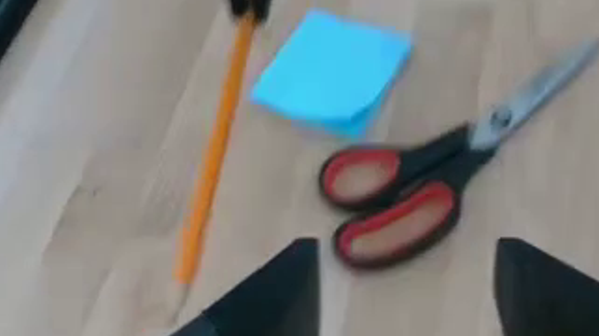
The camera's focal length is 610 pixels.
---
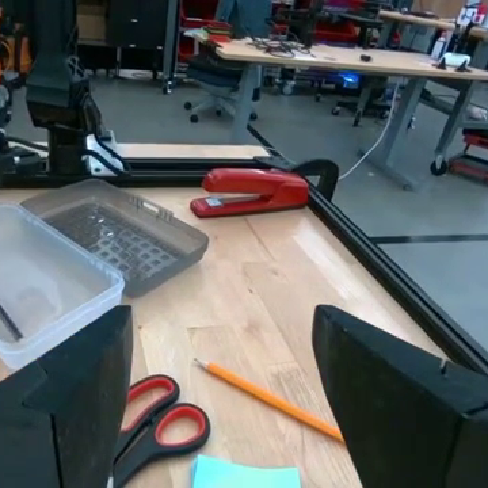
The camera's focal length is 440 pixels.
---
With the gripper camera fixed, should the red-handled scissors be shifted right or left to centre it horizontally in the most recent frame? Right
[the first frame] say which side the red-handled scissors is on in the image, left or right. Right
